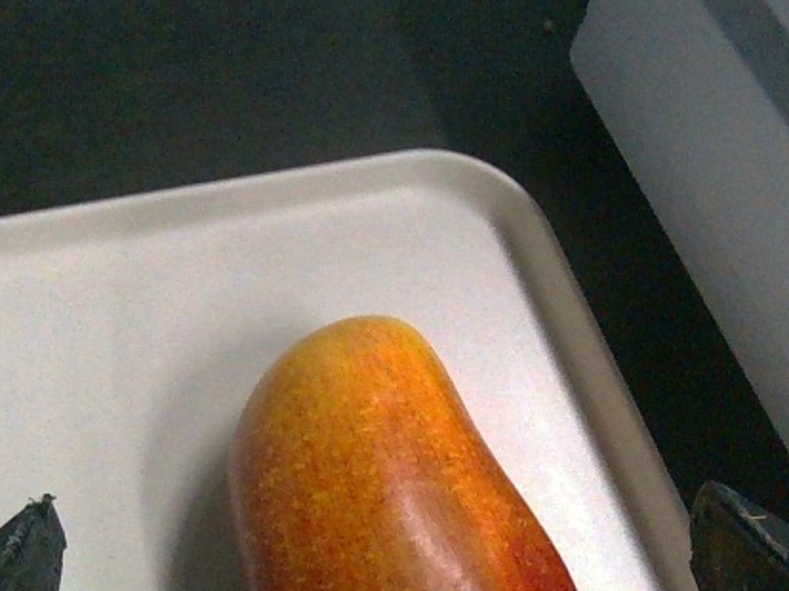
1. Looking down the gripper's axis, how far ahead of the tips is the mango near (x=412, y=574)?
1.4 cm
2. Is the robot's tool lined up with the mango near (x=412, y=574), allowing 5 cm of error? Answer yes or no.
Yes
